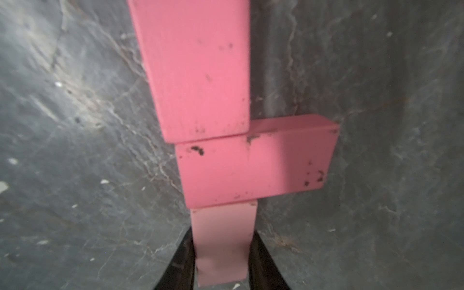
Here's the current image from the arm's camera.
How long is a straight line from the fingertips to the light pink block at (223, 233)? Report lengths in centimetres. Something like 2.3 cm.
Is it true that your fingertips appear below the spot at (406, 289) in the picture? No.
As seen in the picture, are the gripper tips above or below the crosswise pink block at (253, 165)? In the picture, the gripper tips are below the crosswise pink block at (253, 165).
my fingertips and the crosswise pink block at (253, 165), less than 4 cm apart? No
